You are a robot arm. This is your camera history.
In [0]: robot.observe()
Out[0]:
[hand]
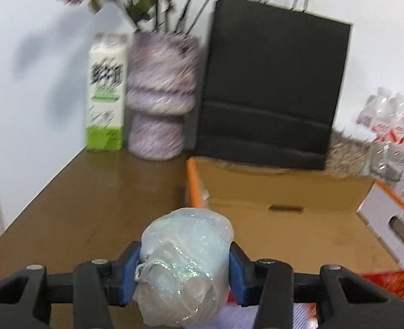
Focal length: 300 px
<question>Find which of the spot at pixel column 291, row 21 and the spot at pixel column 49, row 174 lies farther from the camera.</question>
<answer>the spot at pixel column 49, row 174</answer>
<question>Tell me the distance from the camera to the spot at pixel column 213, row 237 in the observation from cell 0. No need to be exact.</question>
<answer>5 inches</answer>
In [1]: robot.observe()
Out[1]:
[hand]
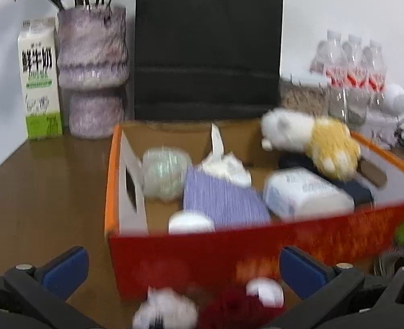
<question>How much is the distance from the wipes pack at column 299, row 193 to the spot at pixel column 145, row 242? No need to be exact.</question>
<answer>7 inches</answer>
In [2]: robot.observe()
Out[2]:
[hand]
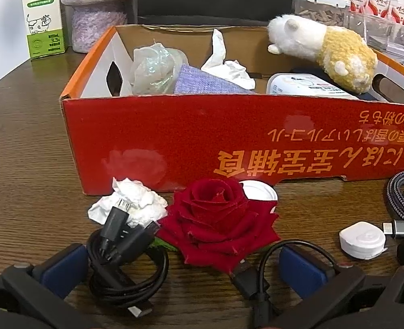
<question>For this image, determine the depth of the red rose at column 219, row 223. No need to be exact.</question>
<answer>5 inches</answer>
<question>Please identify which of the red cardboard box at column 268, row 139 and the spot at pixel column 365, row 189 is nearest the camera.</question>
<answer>the red cardboard box at column 268, row 139</answer>
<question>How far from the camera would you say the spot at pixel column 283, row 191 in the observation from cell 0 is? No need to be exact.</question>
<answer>18 inches</answer>
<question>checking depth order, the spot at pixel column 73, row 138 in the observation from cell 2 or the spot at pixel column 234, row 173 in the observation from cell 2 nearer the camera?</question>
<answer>the spot at pixel column 73, row 138 in the observation from cell 2</answer>
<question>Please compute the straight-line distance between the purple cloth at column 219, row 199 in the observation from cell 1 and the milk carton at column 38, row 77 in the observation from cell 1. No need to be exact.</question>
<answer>16 inches</answer>
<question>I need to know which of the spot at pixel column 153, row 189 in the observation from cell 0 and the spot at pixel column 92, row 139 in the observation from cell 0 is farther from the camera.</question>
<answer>the spot at pixel column 92, row 139 in the observation from cell 0</answer>
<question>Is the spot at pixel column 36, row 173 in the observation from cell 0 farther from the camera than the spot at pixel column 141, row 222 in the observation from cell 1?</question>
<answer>yes</answer>
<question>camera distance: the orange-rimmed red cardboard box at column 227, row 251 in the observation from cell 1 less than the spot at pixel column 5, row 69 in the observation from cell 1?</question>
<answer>yes</answer>
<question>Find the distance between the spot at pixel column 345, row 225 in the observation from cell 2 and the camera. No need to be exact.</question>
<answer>7 inches</answer>
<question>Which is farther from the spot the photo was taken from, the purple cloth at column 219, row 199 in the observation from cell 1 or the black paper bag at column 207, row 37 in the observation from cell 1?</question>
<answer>the black paper bag</answer>
